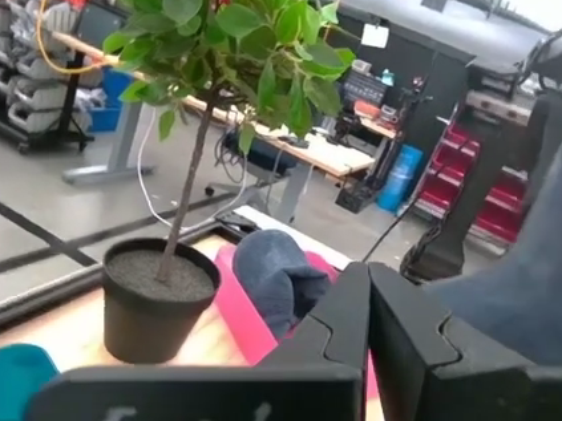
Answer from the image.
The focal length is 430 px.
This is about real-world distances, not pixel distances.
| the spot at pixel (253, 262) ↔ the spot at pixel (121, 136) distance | 301.3 cm |
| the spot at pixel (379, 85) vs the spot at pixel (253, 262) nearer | the spot at pixel (253, 262) |
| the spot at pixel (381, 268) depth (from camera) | 9.7 cm |
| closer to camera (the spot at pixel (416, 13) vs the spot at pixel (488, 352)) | the spot at pixel (488, 352) |
